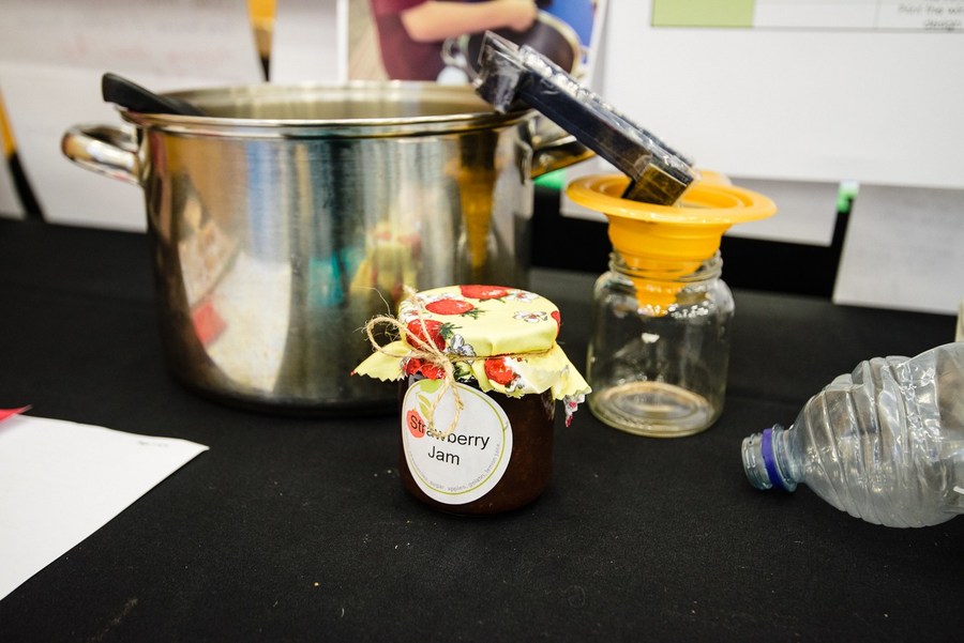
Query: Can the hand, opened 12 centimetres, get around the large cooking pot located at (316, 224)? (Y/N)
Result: N
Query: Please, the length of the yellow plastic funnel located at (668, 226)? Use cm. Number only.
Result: 13
